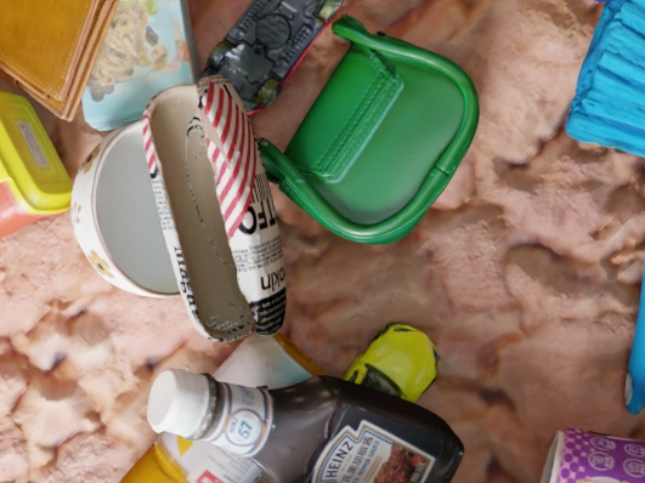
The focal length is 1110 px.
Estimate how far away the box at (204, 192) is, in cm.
69.0
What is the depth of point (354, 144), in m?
0.68
